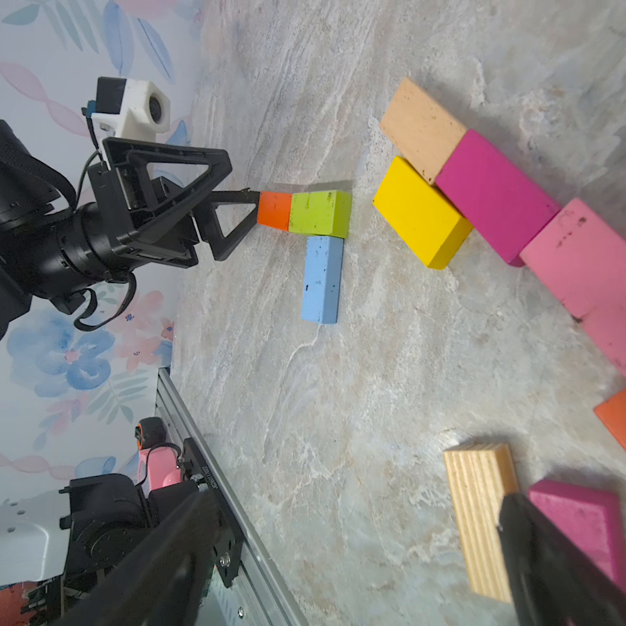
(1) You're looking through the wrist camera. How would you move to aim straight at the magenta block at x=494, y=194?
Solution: 59 mm to the right and 61 mm up
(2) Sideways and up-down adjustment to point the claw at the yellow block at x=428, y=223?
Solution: 34 mm to the right and 44 mm up
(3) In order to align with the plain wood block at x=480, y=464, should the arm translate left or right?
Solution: Right
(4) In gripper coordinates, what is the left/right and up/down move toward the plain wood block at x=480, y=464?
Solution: 54 mm to the right and 45 mm down
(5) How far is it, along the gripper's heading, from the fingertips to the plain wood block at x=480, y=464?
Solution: 56 mm
